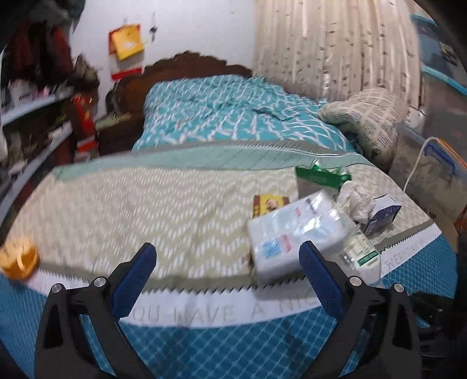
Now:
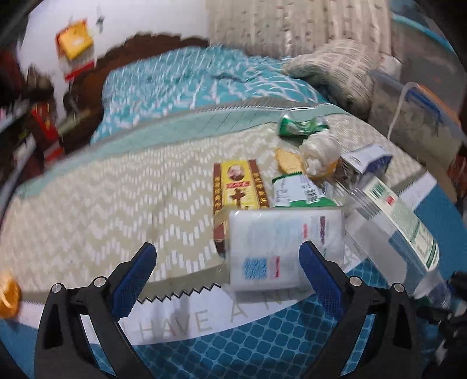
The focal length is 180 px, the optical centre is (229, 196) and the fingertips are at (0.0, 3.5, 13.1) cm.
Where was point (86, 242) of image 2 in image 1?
[128, 234]
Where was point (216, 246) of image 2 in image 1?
[248, 259]
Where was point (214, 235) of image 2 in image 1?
[248, 251]
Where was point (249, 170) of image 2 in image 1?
[282, 205]
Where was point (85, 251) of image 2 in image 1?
[127, 241]
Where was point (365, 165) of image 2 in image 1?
[375, 212]
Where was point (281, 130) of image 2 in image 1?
[311, 175]
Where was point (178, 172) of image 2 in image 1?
[221, 196]
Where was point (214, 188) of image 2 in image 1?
[254, 214]
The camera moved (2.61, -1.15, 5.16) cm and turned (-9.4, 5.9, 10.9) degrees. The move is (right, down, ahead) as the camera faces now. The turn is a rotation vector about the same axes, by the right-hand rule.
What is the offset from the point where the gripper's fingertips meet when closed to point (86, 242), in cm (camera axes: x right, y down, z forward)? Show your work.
In image 1: (128, 234)
Lens distortion: too large to triangulate
Depth by eye ~ 17.7 cm
Right of the camera ~ -19.1 cm
Down from the camera ~ 6.2 cm
From the fingertips = (right, down, depth) - fingertips = (-19.1, 6.2, 17.7) - (0.0, 3.5, 13.1) = (-19.1, 2.7, 4.6) cm
Between the fingers? no
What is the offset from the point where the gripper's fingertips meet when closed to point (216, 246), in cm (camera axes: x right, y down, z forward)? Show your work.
In image 1: (248, 259)
Lens distortion: too large to triangulate
Depth by eye ~ 17.2 cm
Right of the camera ~ -1.3 cm
Down from the camera ~ 5.0 cm
From the fingertips = (right, down, depth) - fingertips = (-1.3, 5.0, 17.2) - (0.0, 3.5, 13.1) = (-1.3, 1.5, 4.1) cm
Between the fingers? no
